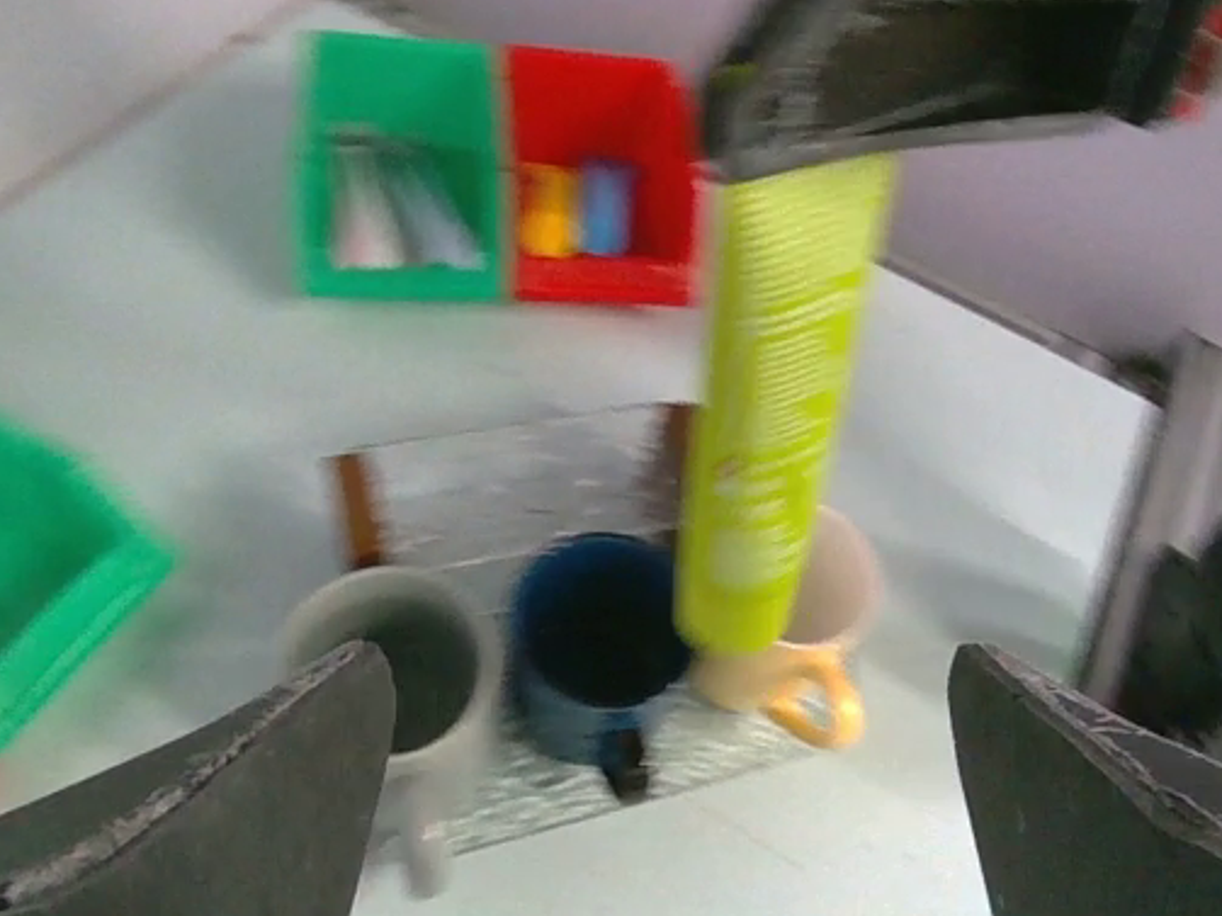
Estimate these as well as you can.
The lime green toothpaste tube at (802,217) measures 0.028 metres across.
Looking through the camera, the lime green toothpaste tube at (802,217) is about 0.183 metres away.
